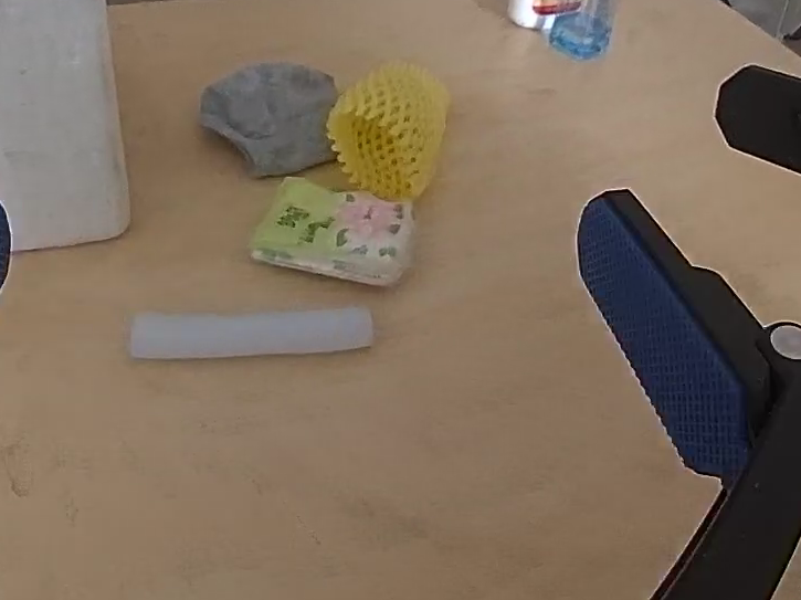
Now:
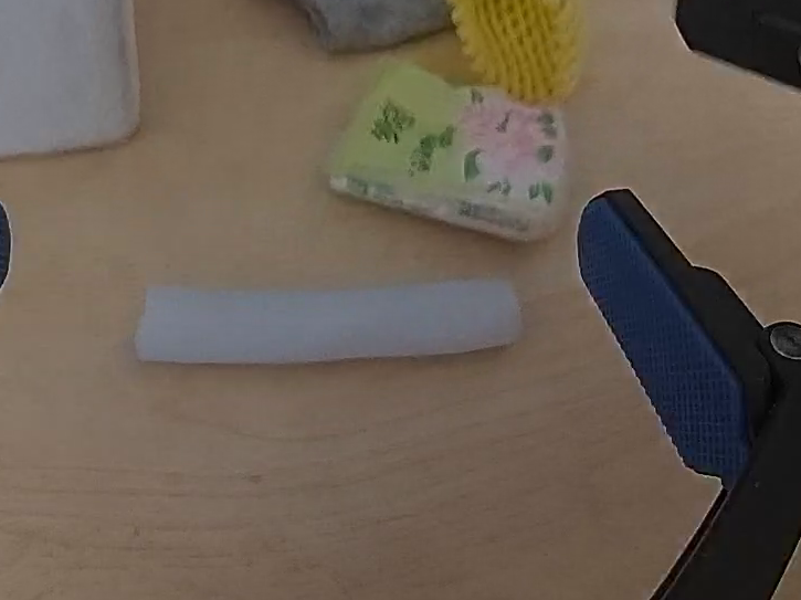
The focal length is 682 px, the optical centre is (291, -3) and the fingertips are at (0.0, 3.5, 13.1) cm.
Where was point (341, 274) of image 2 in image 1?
[257, 306]
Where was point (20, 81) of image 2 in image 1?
[55, 194]
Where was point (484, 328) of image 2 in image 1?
[349, 337]
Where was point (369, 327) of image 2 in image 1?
[272, 333]
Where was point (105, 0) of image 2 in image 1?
[107, 142]
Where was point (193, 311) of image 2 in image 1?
[164, 329]
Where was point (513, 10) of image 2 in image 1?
[369, 140]
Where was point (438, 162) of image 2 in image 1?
[318, 237]
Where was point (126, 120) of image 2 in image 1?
[121, 220]
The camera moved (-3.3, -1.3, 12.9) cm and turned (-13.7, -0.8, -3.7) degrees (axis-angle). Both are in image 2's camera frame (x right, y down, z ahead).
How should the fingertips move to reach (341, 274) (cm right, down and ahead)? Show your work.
Same point in image 1: (257, 306)
Lens distortion: too large to triangulate
Depth by eye ≈ 19.0 cm
Right of the camera ≈ 1.5 cm
Down from the camera ≈ 8.2 cm
Offset = (right, down, depth) - fingertips = (1.5, 8.2, 19.0) - (0.0, 3.5, 13.1) = (1.5, 4.7, 5.9) cm
Is that point where the fingertips would close? no
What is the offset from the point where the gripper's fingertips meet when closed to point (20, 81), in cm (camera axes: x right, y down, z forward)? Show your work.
Same point in image 1: (55, 194)
Lens distortion: too large to triangulate
Depth by eye ≈ 18.6 cm
Right of the camera ≈ -7.9 cm
Down from the camera ≈ 2.4 cm
Offset = (right, down, depth) - fingertips = (-7.9, 2.4, 18.6) - (0.0, 3.5, 13.1) = (-7.9, -1.1, 5.5) cm
Is that point where the fingertips would close? no
